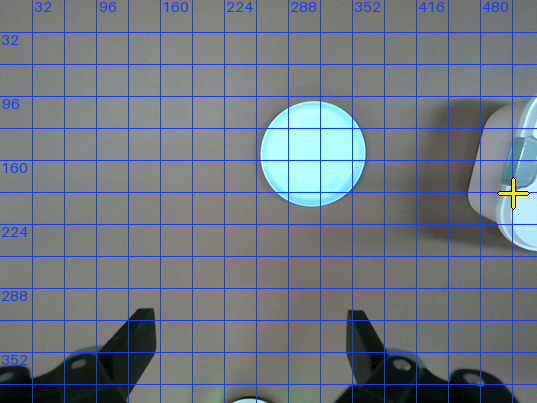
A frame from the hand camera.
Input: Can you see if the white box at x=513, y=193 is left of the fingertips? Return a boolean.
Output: False
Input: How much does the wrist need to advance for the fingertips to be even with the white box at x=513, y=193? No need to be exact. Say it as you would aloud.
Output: Twenty-eight centimetres.
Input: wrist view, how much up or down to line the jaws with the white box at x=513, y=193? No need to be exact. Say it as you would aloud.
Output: Up by five centimetres.
